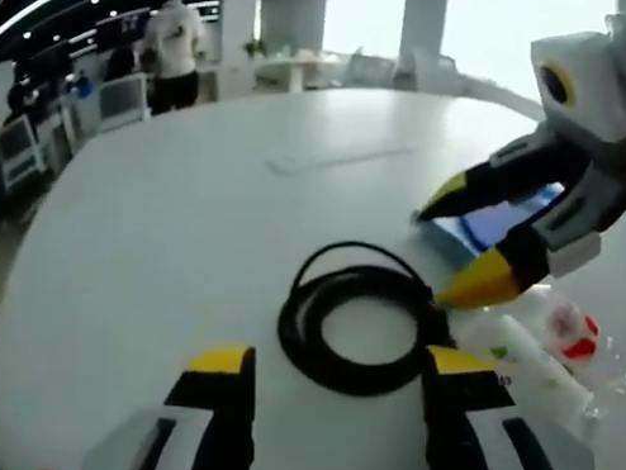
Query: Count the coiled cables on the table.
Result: One
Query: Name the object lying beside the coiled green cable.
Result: The coiled cable is black, not green; a clear plastic package lies beside it.
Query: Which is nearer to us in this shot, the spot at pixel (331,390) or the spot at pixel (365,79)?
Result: I'd say the spot at pixel (331,390).
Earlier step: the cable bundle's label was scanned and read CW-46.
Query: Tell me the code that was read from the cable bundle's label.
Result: CW-46
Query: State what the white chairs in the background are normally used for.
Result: They are normally used for sitting on.
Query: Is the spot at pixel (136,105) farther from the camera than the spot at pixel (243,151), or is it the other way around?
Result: My answer is the spot at pixel (136,105).
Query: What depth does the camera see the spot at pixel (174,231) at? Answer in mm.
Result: 258 mm from the camera.
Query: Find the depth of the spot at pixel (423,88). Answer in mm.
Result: 1181 mm.
